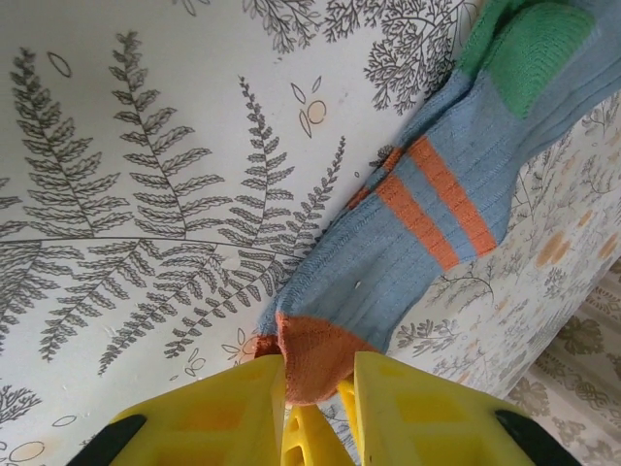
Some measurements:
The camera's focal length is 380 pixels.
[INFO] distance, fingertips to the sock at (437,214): 10.2 cm
